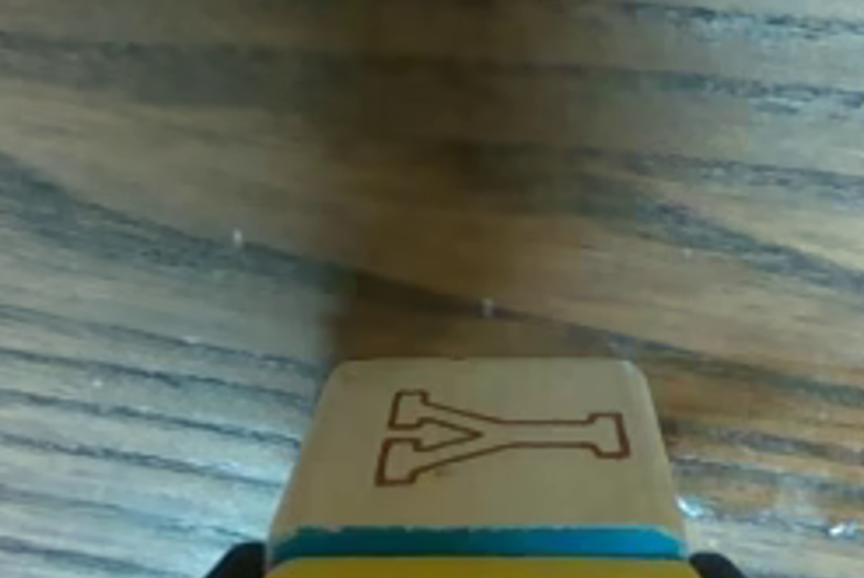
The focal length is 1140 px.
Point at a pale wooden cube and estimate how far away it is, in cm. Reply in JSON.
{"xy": [473, 457], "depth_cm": 8.8}
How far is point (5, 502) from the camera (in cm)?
11.3
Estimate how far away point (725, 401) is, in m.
0.11
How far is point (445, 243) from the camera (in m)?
0.11
